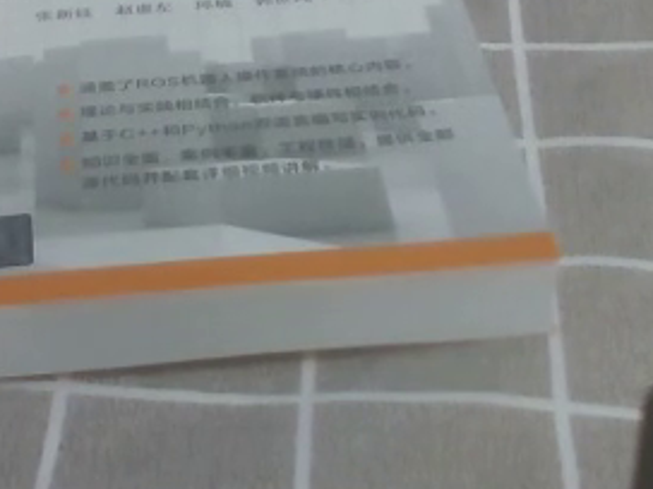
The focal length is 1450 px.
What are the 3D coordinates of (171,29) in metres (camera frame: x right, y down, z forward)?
(-0.035, -0.050, 0.331)

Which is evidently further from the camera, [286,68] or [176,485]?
[286,68]

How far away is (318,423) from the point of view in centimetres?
27.9

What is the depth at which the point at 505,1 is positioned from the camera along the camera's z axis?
382mm

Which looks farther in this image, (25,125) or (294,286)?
(25,125)

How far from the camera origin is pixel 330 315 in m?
0.283

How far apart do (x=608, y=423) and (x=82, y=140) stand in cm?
12.0

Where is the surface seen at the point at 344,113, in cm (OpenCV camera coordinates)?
(0.4, -2.8, 31.0)

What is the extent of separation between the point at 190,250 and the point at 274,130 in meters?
0.039

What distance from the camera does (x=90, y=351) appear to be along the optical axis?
281mm

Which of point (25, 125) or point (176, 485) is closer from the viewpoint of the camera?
point (176, 485)

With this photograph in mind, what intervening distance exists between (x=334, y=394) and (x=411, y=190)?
4.4 centimetres

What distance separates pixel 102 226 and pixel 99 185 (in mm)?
12

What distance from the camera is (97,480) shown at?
267 mm

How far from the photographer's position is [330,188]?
0.294 meters

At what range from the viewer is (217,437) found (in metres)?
0.275

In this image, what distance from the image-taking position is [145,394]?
28.3cm

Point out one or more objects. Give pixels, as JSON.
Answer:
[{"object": "orange band", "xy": [90, 281]}]
